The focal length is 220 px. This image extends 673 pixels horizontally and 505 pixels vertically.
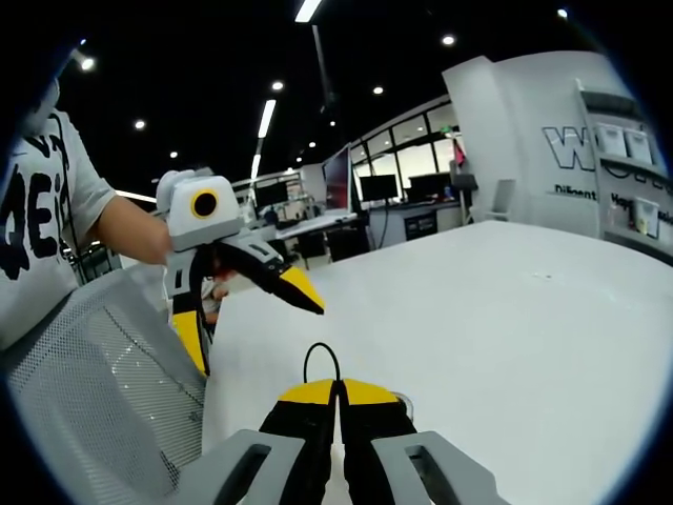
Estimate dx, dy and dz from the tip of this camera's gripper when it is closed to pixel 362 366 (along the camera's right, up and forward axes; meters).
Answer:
(0.022, -0.043, 0.096)

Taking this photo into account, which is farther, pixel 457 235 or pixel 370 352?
pixel 457 235

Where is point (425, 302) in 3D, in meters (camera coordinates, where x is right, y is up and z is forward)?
(0.136, -0.052, 0.325)

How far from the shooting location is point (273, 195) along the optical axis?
3229mm

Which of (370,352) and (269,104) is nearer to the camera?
(370,352)

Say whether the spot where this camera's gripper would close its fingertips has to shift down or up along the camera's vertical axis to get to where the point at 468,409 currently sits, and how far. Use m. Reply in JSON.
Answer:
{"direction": "down", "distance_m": 0.057}

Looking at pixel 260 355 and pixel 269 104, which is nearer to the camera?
pixel 260 355

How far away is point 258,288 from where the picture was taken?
1.701 ft

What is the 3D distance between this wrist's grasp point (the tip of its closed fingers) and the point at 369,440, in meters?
0.074

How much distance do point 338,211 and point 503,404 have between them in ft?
2.370

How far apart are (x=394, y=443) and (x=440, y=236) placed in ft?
2.453

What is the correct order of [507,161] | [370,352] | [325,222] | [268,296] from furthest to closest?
1. [507,161]
2. [325,222]
3. [268,296]
4. [370,352]

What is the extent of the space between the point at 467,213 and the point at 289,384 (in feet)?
8.009

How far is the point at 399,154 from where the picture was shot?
11.862 ft

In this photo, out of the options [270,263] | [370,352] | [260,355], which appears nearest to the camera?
[270,263]

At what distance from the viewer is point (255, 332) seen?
1.061 ft

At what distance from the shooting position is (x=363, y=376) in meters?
0.208

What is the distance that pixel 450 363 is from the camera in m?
0.194

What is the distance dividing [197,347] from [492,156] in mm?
2443

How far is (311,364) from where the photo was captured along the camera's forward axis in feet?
0.781

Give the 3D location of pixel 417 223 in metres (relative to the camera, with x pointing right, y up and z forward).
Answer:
(0.742, 0.421, 1.945)

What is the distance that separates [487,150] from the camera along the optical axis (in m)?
1.603

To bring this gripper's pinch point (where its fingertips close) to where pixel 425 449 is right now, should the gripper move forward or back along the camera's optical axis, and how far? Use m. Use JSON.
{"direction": "back", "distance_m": 0.081}

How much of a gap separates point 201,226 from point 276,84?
2829mm

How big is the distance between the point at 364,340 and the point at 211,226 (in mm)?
218

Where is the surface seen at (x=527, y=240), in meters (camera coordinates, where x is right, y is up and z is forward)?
(0.589, 0.089, 0.503)

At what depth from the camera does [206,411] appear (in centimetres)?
17.2
